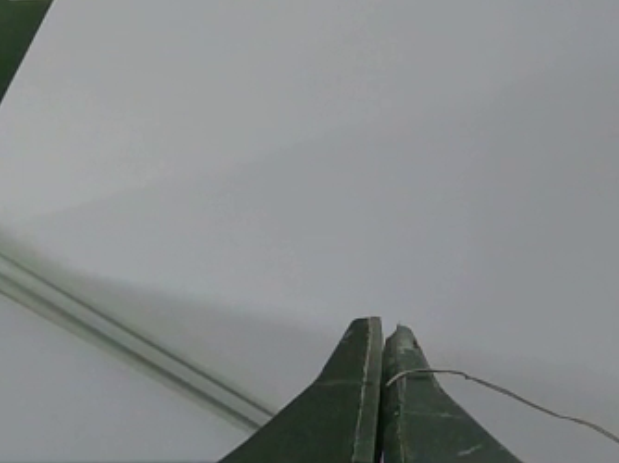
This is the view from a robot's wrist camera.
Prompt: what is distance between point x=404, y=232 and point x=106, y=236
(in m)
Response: 0.317 m

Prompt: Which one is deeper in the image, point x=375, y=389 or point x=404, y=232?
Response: point x=404, y=232

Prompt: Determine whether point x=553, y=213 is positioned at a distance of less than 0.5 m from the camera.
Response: no

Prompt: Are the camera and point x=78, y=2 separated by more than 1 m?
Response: no

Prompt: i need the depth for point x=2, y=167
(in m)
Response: 0.776 m

